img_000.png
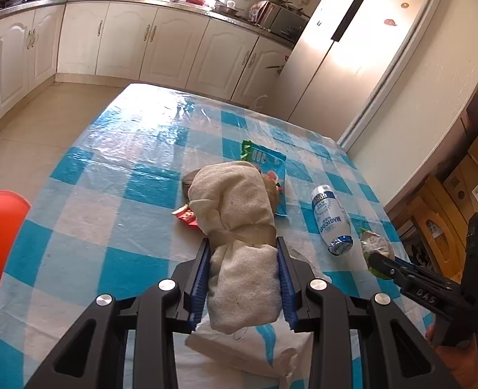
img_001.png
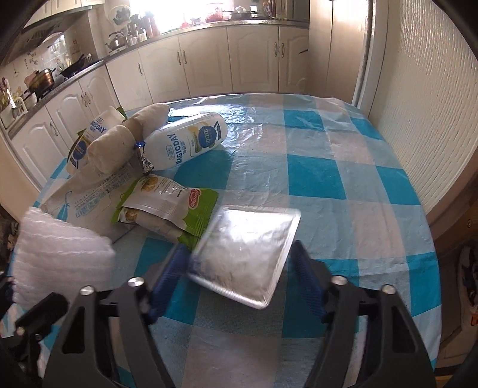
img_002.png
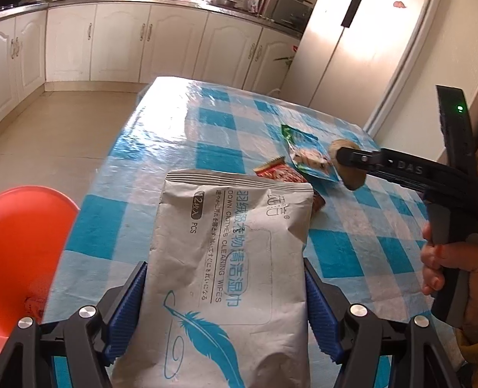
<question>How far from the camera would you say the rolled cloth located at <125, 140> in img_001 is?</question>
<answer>The depth is 0.13 m.</answer>
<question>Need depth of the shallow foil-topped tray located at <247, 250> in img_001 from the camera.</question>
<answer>The camera is 0.12 m from the shallow foil-topped tray located at <247, 250> in img_001.</answer>
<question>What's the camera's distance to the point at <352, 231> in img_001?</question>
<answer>Estimated at 0.13 m.</answer>
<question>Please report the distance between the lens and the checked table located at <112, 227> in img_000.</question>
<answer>0.17 m.</answer>
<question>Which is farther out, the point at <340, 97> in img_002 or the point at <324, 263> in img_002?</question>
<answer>The point at <340, 97> in img_002.</answer>
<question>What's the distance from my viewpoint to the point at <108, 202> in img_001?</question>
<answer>The depth is 0.13 m.</answer>
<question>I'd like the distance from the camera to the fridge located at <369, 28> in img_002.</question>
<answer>0.69 m or so.</answer>
